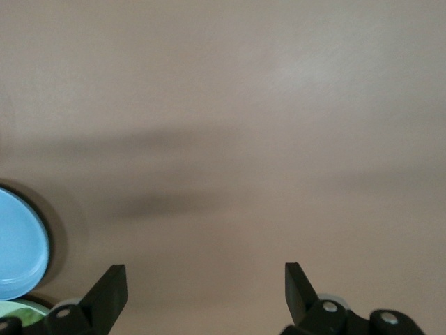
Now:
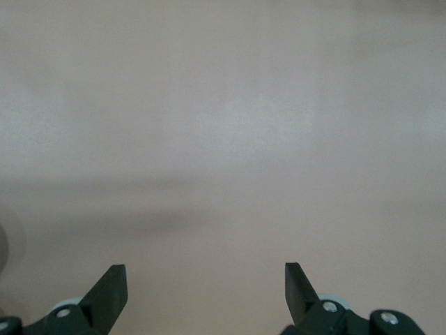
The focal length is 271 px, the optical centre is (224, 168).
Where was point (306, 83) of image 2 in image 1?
out of view
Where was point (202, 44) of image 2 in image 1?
out of view
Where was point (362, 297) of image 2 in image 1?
out of view
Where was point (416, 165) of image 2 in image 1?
out of view
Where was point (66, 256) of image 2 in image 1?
[142, 246]
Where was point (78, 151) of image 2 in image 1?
[144, 93]
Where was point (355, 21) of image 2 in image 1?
out of view
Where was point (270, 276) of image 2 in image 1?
[434, 268]
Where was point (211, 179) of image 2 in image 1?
[354, 127]
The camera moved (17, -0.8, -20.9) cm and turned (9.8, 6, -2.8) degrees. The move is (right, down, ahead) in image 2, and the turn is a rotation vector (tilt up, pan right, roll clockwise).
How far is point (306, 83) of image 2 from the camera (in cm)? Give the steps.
In image 1: out of view, so can't triangulate
Depth by eye ≈ 59.7 cm
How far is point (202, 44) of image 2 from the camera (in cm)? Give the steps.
In image 1: out of view, so can't triangulate
Depth by eye ≈ 57.7 cm
